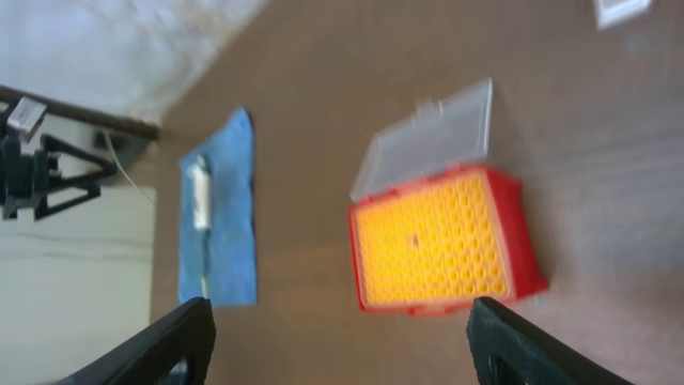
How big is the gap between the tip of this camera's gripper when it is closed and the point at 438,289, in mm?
150

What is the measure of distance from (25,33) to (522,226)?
879mm

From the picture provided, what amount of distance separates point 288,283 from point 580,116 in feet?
1.16

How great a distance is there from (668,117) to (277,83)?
44.5 centimetres

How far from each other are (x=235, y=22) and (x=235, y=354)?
1.870 feet

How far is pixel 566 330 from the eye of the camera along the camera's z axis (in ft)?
0.74

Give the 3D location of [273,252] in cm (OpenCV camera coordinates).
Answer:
(-9.1, 7.9, 48.0)

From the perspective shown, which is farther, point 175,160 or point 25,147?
point 175,160

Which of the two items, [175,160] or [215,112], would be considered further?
[175,160]

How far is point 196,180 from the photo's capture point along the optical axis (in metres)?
0.65

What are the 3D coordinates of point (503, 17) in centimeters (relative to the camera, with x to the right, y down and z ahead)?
(13.2, -14.2, 27.9)

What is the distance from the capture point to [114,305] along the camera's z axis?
4.905ft

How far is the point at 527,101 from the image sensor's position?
0.26 meters

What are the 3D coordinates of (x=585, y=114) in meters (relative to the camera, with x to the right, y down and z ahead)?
(0.163, -0.053, 0.231)

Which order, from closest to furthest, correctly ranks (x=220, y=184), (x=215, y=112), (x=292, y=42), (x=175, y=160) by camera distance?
(x=292, y=42)
(x=220, y=184)
(x=215, y=112)
(x=175, y=160)

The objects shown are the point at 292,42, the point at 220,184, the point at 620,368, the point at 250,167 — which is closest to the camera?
the point at 620,368

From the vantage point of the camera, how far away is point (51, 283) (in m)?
1.38

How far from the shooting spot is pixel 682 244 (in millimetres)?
191

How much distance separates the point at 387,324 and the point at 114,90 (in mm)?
847

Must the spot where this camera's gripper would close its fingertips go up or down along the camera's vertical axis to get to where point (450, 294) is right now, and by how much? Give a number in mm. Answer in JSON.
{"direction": "down", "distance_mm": 34}

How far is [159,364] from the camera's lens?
0.249 ft

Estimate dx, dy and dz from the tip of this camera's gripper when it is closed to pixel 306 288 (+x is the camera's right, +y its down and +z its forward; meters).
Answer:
(-0.041, 0.082, 0.323)

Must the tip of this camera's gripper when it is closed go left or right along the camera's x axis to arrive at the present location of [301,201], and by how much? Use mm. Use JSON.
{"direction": "left", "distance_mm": 48}

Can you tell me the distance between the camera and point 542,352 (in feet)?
0.21

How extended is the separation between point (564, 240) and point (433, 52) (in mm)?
197

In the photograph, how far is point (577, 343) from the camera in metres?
0.22

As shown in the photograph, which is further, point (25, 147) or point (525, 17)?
point (25, 147)
